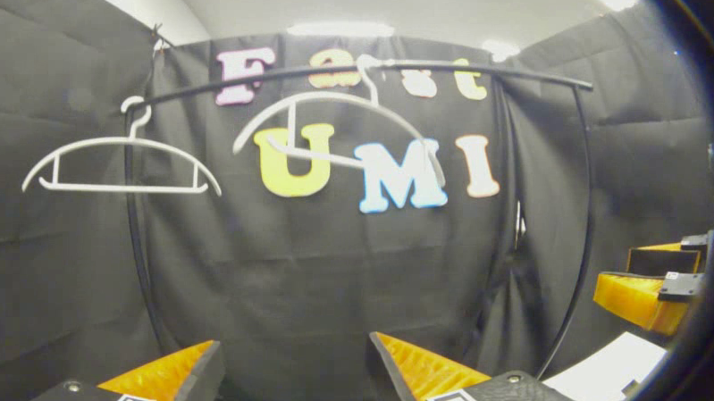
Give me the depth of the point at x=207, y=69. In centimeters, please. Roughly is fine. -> 122 centimeters
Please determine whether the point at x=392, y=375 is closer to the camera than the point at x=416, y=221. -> yes
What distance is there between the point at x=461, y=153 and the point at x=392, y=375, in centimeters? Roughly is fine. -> 139 centimeters
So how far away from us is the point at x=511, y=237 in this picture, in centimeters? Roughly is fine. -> 127 centimeters
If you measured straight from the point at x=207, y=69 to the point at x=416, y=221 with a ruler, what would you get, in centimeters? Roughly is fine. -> 137 centimeters
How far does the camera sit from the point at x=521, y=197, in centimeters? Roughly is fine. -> 123 centimeters
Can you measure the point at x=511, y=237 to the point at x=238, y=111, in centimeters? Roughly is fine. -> 149 centimeters
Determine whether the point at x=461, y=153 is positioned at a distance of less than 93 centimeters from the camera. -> no
